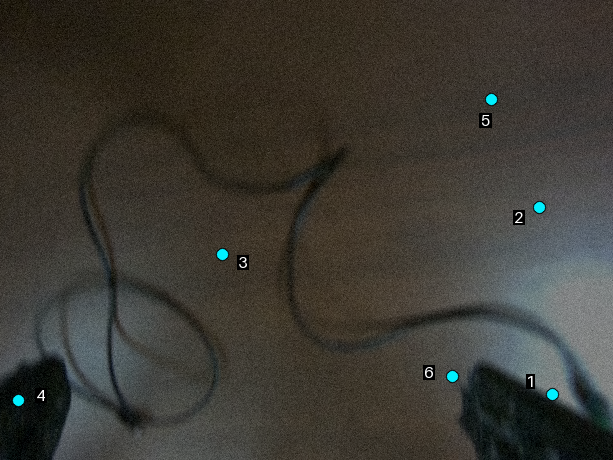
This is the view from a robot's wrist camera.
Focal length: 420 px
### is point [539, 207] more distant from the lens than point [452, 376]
No.

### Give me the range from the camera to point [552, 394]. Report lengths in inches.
11.3

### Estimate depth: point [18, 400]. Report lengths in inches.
2.8

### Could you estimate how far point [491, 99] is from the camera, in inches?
9.5

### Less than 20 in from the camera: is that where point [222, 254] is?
Yes.

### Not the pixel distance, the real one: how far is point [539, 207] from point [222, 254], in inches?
7.9

